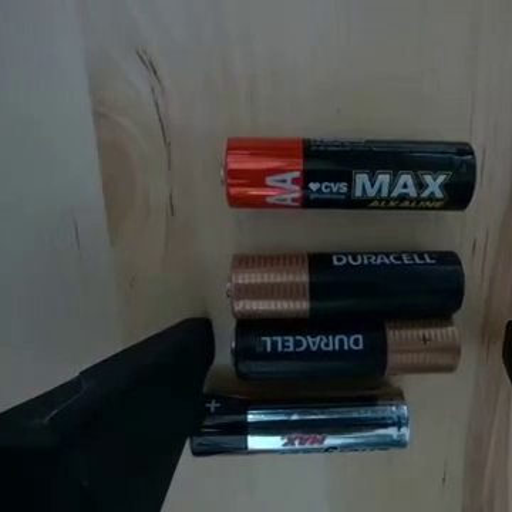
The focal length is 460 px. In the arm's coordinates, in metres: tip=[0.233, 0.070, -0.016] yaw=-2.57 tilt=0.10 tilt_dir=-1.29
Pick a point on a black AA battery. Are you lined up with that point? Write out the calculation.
Black AA battery: pixel (361, 285)
Going straight down, the gripper lands at: (356, 338)
Error right in the image ≈ 0.000 m
Error up in the image ≈ 0.017 m
Image right, in the arm's axes = (cos(yaw), sin(yaw)) = (cos(-2.57), sin(-2.57)) = (-0.841, -0.541)
Image up, in the arm's axes = (-sin(yaw), cos(yaw)) = (0.541, -0.841)
Move = error right × image right + error up × image up = 0.000 × (-0.841, -0.541) + 0.017 × (0.541, -0.841) = (0.009, -0.014) m
Goal = tip + move = (0.233, 0.070) + (0.009, -0.014) = (0.242, 0.056) m
Length of the move = √(0.009² + (-0.014)²) = 0.017 m
Lined up (within 0.02 m)? 0.017 < 0.02, so yes
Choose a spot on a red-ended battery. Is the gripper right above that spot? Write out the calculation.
Red-ended battery: pixel (283, 172)
Going straight down, the gripper lands at: (356, 338)
Error right in the image ≈ -0.016 m
Error up in the image ≈ 0.040 m
Image right, in the arm's axes = (cos(yaw), sin(yaw)) = (cos(-2.57), sin(-2.57)) = (-0.841, -0.541)
Image up, in the arm's axes = (-sin(yaw), cos(yaw)) = (0.541, -0.841)
Move = error right × image right + error up × image up = -0.016 × (-0.841, -0.541) + 0.040 × (0.541, -0.841) = (0.035, -0.025) m
Goal = tip + move = (0.233, 0.070) + (0.035, -0.025) = (0.268, 0.045) m
Length of the move = √(0.035² + (-0.025)²) = 0.043 m
Lined up (within 0.02 m)? 0.043 ≥ 0.02, so no
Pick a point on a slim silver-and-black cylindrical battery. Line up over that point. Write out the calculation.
Slim silver-and-black cylindrical battery: pixel (327, 424)
Going straight down, the gripper lands at: (356, 338)
Error right in the image ≈ -0.007 m
Error up in the image ≈ -0.017 m
Image right, in the arm's axes = (cos(yaw), sin(yaw)) = (cos(-2.57), sin(-2.57)) = (-0.841, -0.541)
Image up, in the arm's axes = (-sin(yaw), cos(yaw)) = (0.541, -0.841)
Move = error right × image right + error up × image up = -0.007 × (-0.841, -0.541) + (-0.017) × (0.541, -0.841) = (-0.003, 0.018) m
Goal = tip + move = (0.233, 0.070) + (-0.003, 0.018) = (0.230, 0.088) m
Length of the move = √((-0.003)² + 0.018²) = 0.018 m
Lined up already (within 0.02 m)? 0.018 < 0.02, so yes
